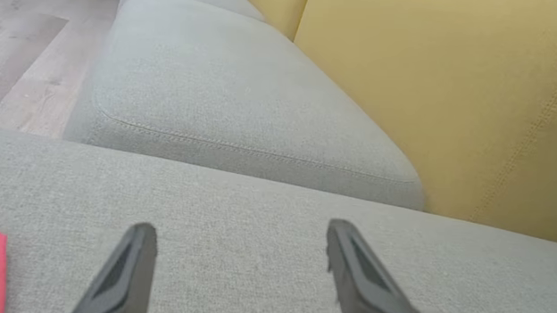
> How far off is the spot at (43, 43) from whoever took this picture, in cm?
From where the picture was taken, the spot at (43, 43) is about 170.9 centimeters away.
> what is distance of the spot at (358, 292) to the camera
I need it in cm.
Measured from the camera, the spot at (358, 292) is 8.2 centimeters away.
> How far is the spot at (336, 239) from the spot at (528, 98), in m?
A straight line from the spot at (336, 239) to the spot at (528, 98) would be 0.664 meters long.
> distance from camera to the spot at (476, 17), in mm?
The estimated depth of the spot at (476, 17) from the camera is 798 millimeters.
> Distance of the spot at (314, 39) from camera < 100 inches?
yes
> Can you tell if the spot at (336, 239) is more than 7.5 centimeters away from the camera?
yes
